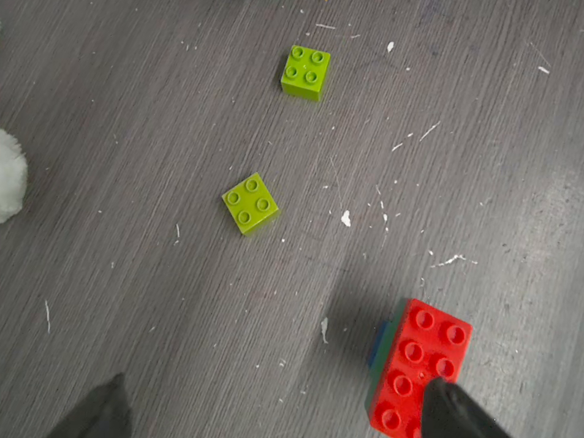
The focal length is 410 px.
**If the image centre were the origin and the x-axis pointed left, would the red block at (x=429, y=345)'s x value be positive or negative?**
Negative.

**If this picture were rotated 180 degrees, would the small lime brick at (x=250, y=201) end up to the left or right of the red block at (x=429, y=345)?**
Right.

